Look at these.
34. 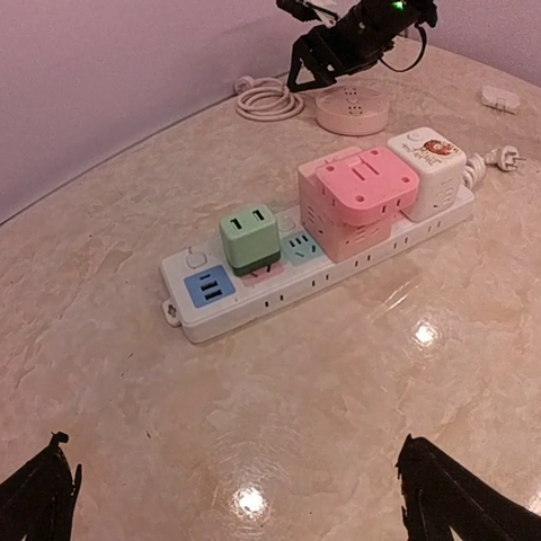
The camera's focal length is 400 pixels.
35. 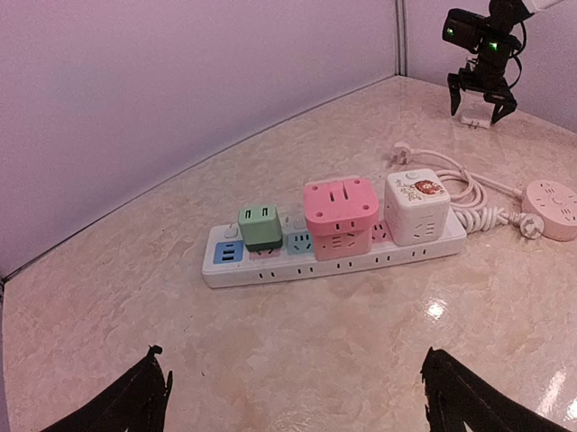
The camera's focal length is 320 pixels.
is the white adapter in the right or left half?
right
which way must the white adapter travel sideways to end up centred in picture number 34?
left
